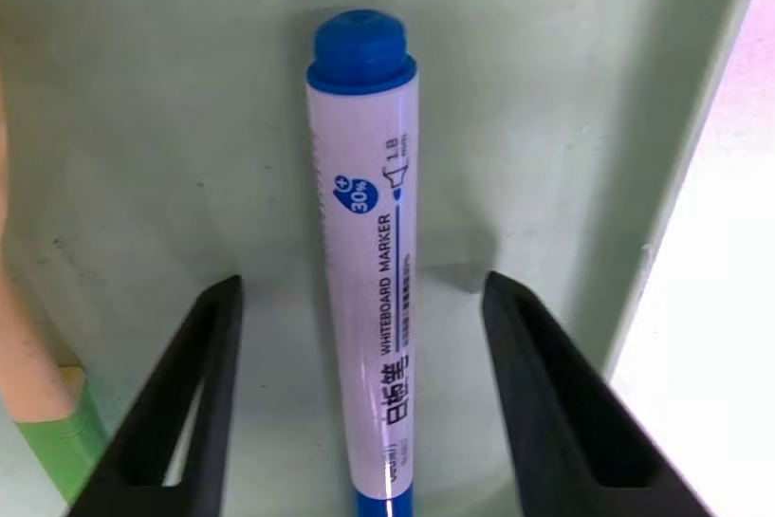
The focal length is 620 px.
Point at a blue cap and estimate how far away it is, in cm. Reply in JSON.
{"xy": [363, 64], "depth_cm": 8.3}
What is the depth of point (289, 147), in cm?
10.6
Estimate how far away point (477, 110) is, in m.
0.10
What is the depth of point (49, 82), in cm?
9.6
